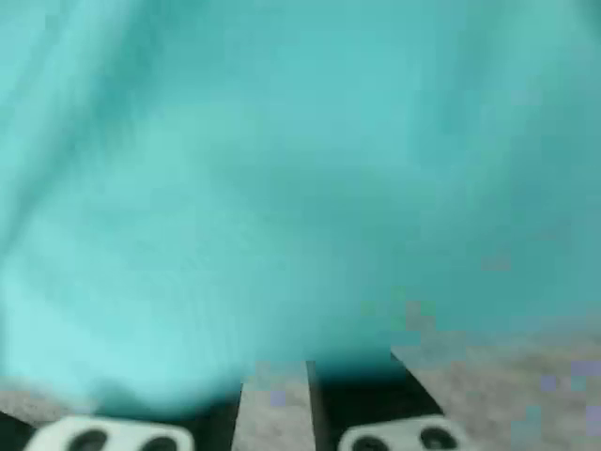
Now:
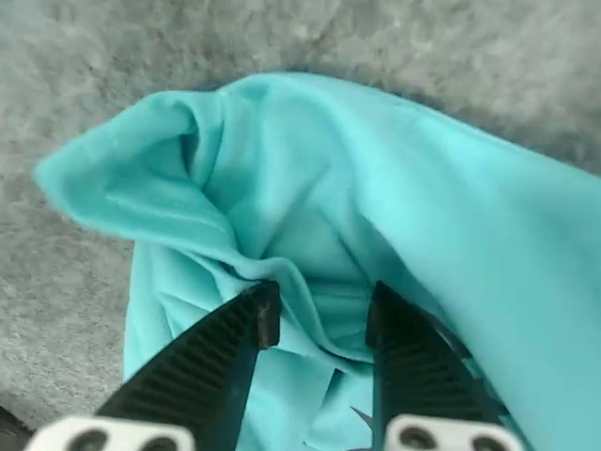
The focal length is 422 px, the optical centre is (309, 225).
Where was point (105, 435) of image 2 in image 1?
on the gripper
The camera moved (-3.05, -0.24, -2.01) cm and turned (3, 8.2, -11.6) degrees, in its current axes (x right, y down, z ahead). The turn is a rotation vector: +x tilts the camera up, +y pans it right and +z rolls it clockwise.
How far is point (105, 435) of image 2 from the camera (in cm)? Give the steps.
In image 1: it moves with the camera, so can't triangulate
Depth ~ 7.1 cm
